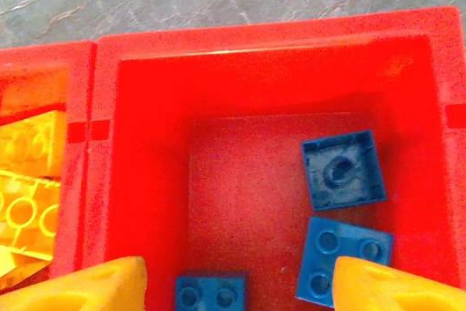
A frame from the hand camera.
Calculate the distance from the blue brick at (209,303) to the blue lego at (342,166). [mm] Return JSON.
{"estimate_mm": 85}

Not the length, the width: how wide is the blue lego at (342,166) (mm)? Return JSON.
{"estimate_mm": 31}

